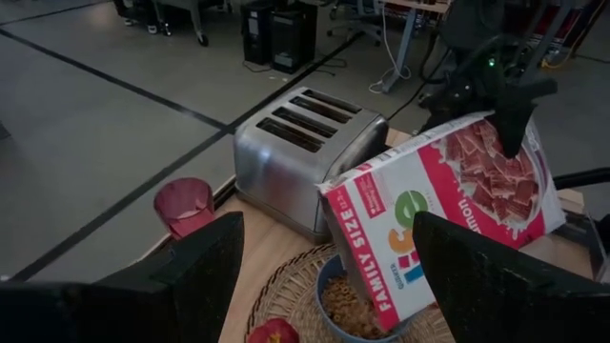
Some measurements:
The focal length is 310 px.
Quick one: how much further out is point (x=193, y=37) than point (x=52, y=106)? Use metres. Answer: about 1.19 meters
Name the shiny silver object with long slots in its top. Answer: A toaster
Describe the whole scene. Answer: A red and white cereal box is being held tilted over a blue bowl with cereal in it, on a wooden table. A metal toaster, a dark red cup-like object and a round woven mat are also there. Behind the table is a grey floor with dark lines, some black equipment and the legs of other furniture.
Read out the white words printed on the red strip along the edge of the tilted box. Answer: FAMILY SIZE
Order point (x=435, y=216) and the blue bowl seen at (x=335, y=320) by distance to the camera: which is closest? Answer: point (x=435, y=216)
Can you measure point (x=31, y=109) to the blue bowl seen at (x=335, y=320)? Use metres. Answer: about 3.13 meters
